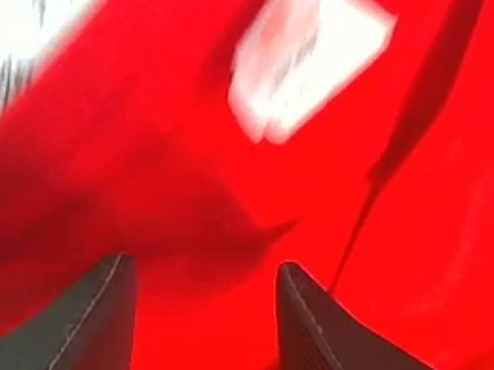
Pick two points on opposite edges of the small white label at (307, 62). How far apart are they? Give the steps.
Actual size ≈ 2.1 cm
Edges: (258, 13), (337, 92)
Size in the image = √((337 - 258)² + (92 - 13)²) = 112 px
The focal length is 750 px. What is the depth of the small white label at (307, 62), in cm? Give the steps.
Distance from the camera = focal length × actual size / size in the image = 750 × 2.1 / 112 = 14.1 cm
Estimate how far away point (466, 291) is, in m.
0.173
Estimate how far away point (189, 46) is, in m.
0.138
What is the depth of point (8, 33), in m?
0.133
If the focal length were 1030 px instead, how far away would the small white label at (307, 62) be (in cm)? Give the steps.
Distance from the camera = focal length × actual size / size in the image = 1030 × 2.1 / 112 = 19.3 cm
